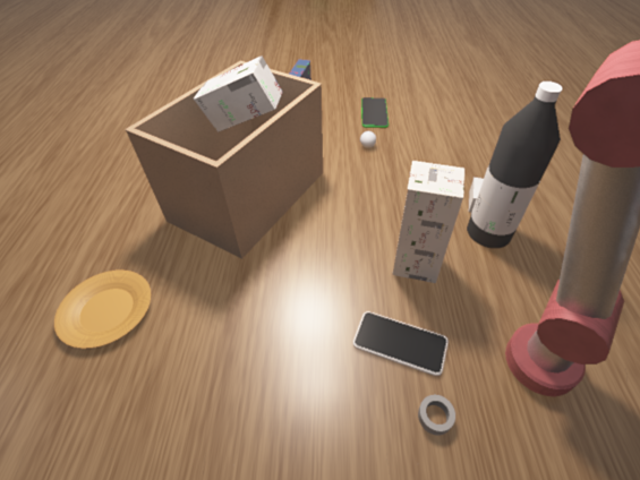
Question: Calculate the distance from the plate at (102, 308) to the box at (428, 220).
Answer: Roughly 22.2 inches

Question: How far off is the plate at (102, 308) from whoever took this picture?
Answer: Roughly 27.2 inches

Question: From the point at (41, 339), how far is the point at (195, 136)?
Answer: Roughly 17.3 inches

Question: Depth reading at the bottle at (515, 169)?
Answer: Roughly 24.5 inches

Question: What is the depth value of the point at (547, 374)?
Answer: Roughly 22.0 inches

